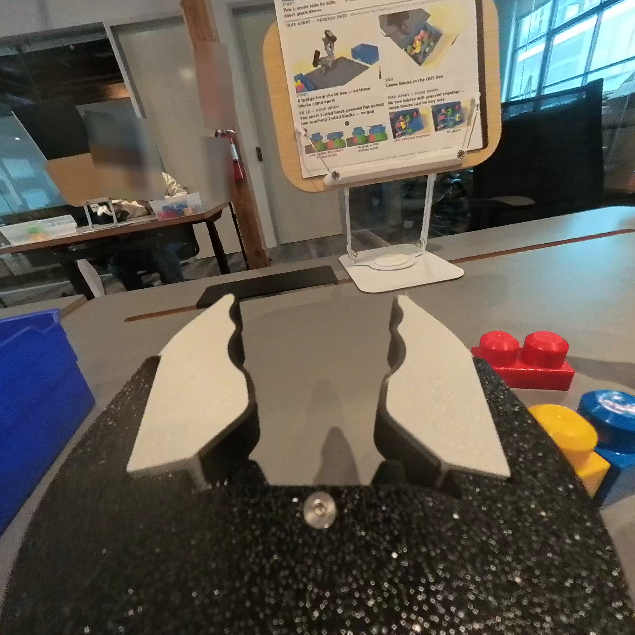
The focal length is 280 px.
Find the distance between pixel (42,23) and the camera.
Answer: 2.66m
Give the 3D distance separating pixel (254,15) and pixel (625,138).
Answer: 4.04m
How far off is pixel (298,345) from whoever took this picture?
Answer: 0.33m
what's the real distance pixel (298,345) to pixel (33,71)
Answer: 4.77m
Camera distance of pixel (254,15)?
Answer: 2.83m
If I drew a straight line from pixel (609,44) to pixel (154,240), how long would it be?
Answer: 5.49m
